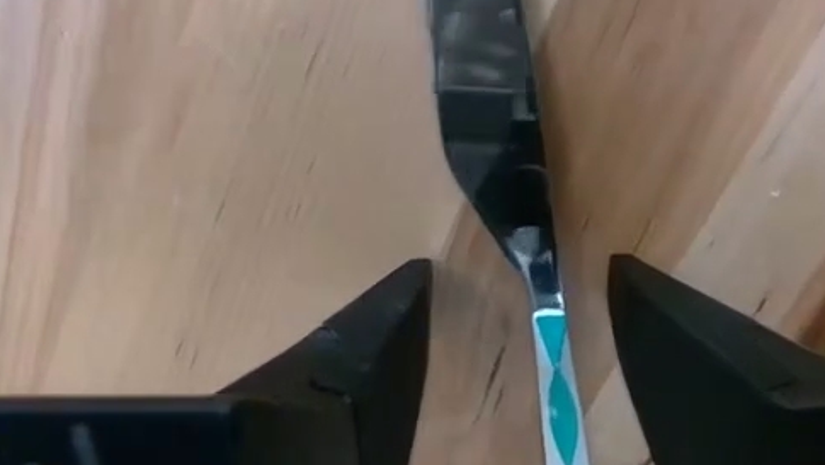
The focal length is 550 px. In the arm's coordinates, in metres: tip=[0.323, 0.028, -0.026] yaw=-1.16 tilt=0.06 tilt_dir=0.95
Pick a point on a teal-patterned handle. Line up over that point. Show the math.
Teal-patterned handle: at (553, 387)
Going straight down, the gripper lands at: (525, 282)
Gap right in the image ≈ 0.004 m
Gap up in the image ≈ -0.015 m
Image right, in the arm's axes = (cos(yaw), sin(yaw)) = (cos(-1.16), sin(-1.16)) = (0.399, -0.917)
Image up, in the arm's axes = (-sin(yaw), cos(yaw)) = (0.917, 0.399)
Move = gap right × image right + gap up × image up = 0.004 × (0.399, -0.917) + (-0.015) × (0.917, 0.399) = (-0.012, -0.010) m
Goal = tip + move = (0.323, 0.028) + (-0.012, -0.010) = (0.311, 0.018) m
Distance to move = √((-0.012)² + (-0.010)²) = 0.016 m
Already lined up (within 0.02 m)? 0.016 < 0.02, so yes
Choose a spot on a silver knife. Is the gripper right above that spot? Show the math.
Silver knife: at (480, 63)
Going straight down, the gripper lands at: (525, 282)
Gap right in the image ≈ -0.009 m
Gap up in the image ≈ 0.043 m
Image right, in the arm's axes = (cos(yaw), sin(yaw)) = (cos(-1.16), sin(-1.16)) = (0.399, -0.917)
Image up, in the arm's axes = (-sin(yaw), cos(yaw)) = (0.917, 0.399)
Move = gap right × image right + gap up × image up = -0.009 × (0.399, -0.917) + 0.043 × (0.917, 0.399) = (0.036, 0.025) m
Goal = tip + move = (0.323, 0.028) + (0.036, 0.025) = (0.359, 0.053) m
Distance to move = √(0.036² + 0.025²) = 0.044 m
Lined up (within 0.02 m)? 0.044 ≥ 0.02, so no
